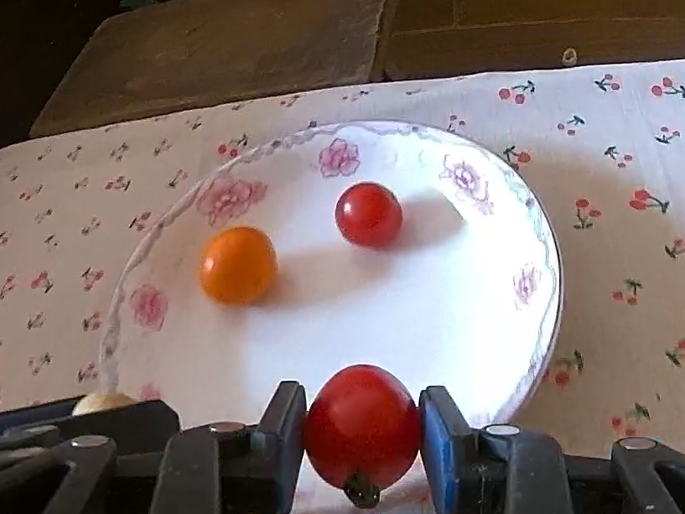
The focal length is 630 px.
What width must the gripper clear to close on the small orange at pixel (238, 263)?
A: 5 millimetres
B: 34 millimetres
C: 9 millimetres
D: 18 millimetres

B

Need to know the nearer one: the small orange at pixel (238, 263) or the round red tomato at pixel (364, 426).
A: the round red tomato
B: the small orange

A

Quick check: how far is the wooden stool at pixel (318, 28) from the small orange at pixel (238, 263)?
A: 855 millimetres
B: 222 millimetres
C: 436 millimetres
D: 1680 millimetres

B

